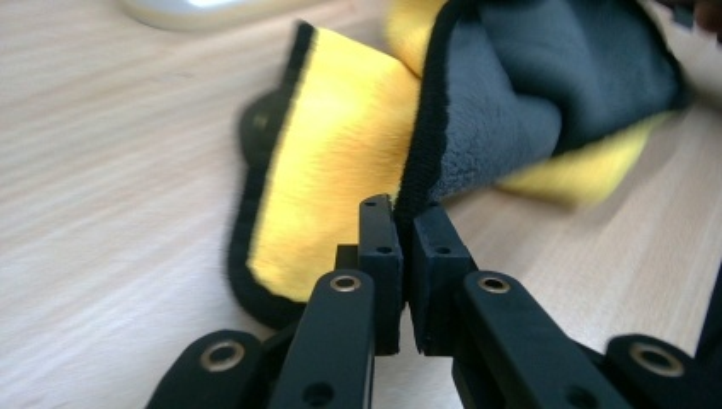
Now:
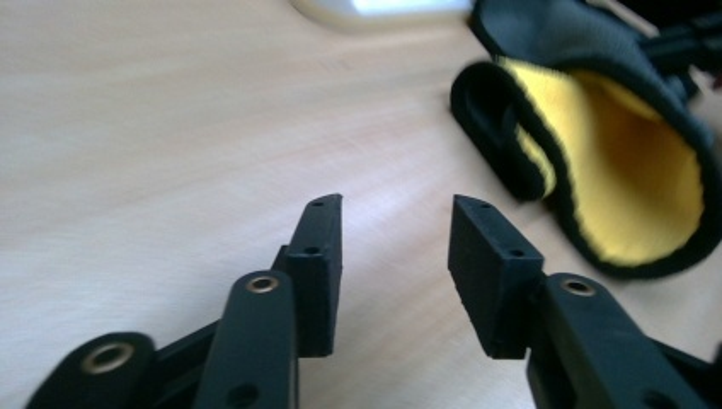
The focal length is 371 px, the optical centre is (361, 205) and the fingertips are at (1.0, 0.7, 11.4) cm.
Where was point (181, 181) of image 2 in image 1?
out of view
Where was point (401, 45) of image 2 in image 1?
[261, 33]
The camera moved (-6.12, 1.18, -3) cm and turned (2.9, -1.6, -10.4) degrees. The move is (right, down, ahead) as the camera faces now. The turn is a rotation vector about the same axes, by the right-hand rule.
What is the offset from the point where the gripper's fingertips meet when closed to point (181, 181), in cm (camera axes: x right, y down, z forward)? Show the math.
Same point in image 1: out of view, so can't triangulate
Depth by eye ≈ 14.4 cm
Right of the camera = (x - centre x) * depth / focal length = (181 - 361) * 14.4 / 371 = -7.0 cm
Down from the camera = (y - centre y) * depth / focal length = (181 - 205) * 14.4 / 371 = -0.9 cm
From the fingertips = (right, down, depth) - fingertips = (-7.0, -0.9, 14.4) - (1.0, 0.7, 11.4) = (-8.0, -1.6, 3.0) cm
Between the fingers? no
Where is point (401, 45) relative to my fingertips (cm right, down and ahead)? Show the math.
Same point in image 1: (261, 33)
Lens distortion: small
Without the rotation = (261, 33) rotated by (-2.9, 1.6, 10.4) degrees = (304, 42)
Shift in x = 304 - 401 = -97 px
Pixels from centre = 304 - 361 = -57 px
Depth = (focal length * move right - pixels from centre * move ahead) / shift = (371 * (-6.12) - (-57) * (-3)) / (-97) = (-2270.52 - 171) / (-97) = -2441.52 / (-97) = 25.2 cm
Right of the camera = (x - centre x) * depth / focal length = (401 - 361) * 25.2 / 371 = 2.7 cm
Down from the camera = (y - centre y) * depth / focal length = (45 - 205) * 25.2 / 371 = -10.9 cm
From the fingertips = (right, down, depth) - fingertips = (2.7, -10.9, 25.2) - (1.0, 0.7, 11.4) = (1.7, -11.6, 13.8) cm
Between the fingers? no
